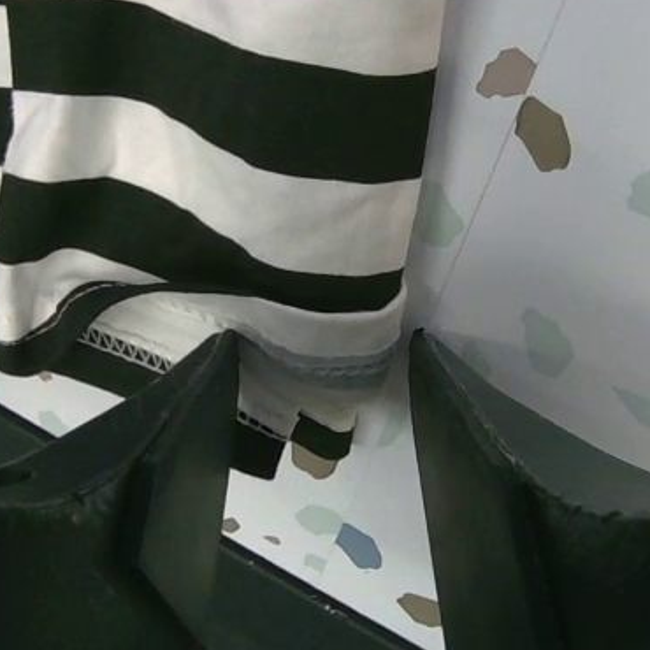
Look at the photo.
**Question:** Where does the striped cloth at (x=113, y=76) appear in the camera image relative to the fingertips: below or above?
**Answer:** Above

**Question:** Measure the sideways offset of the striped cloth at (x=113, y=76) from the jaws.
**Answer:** Left: 43 millimetres

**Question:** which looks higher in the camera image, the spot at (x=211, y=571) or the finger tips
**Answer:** The finger tips

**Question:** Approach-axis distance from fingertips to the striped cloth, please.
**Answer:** About 39 millimetres

